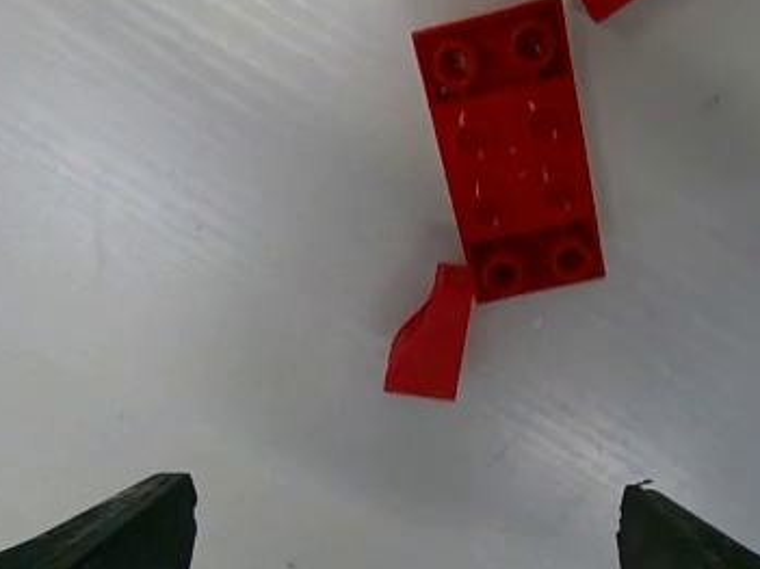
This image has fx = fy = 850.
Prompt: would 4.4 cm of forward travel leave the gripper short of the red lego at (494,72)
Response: yes

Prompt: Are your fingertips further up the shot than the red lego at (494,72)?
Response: No.

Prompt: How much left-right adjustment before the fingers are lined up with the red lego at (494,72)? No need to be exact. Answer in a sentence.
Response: The sideways correction needed to align the end effector with the red lego at (494,72) is 2 cm to the right.

